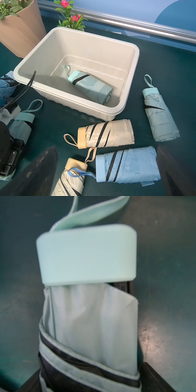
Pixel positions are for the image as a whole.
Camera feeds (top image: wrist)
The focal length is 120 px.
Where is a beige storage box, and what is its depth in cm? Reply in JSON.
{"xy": [135, 60], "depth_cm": 34.0}
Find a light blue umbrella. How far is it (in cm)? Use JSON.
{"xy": [128, 164], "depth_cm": 30.6}
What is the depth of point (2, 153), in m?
0.219
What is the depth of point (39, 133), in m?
0.374
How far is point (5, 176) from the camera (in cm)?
26.8
